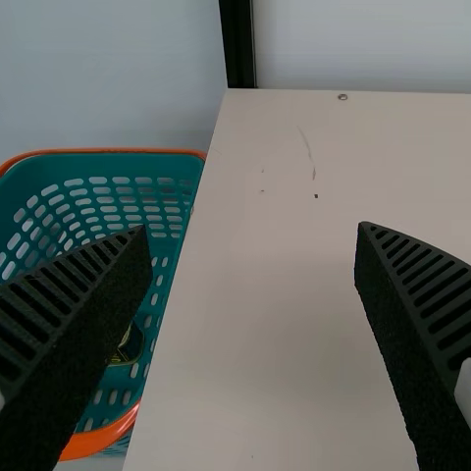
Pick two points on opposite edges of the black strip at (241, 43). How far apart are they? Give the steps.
Real size ≈ 3.9 cm
Endpoints: (224, 44), (254, 43)
Size in the image = sqrt((254 - 224)^2 + (44 - 43)^2) = 30 px
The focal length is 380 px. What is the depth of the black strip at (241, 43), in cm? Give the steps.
Distance from the camera = focal length * real size / size in the image = 380 * 3.9 / 30 = 49.4 cm
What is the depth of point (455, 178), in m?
0.43
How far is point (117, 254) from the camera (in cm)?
11.1
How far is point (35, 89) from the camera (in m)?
0.60
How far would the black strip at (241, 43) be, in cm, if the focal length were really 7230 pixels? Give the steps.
Distance from the camera = focal length * real size / size in the image = 7230 * 3.9 / 30 = 939.9 cm
